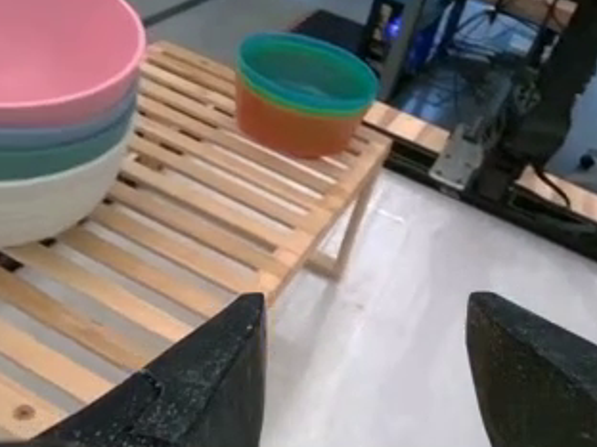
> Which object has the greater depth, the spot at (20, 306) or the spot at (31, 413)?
The spot at (20, 306)
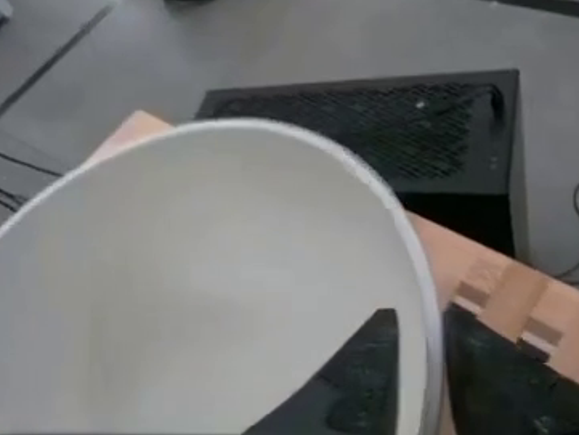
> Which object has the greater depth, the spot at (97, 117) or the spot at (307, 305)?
The spot at (97, 117)
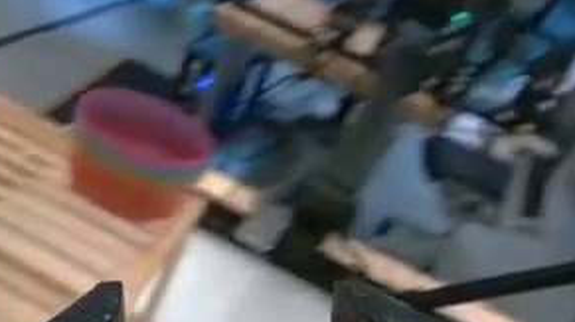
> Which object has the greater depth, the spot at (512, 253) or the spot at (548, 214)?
The spot at (512, 253)
